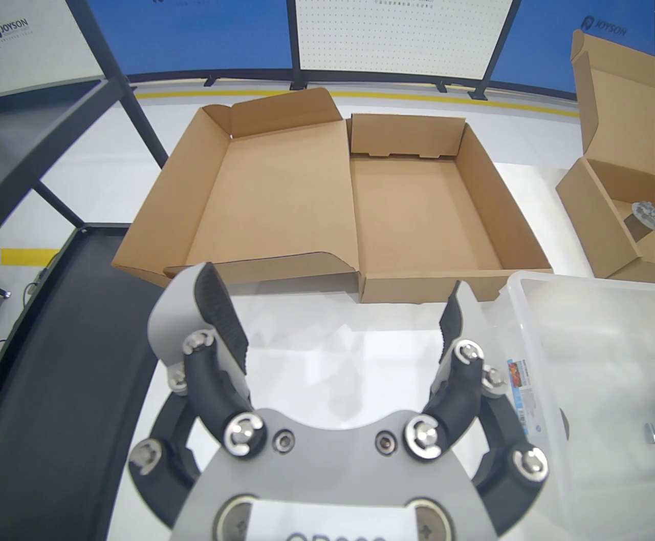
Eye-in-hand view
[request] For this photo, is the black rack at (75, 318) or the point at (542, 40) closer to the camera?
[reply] black rack at (75, 318)
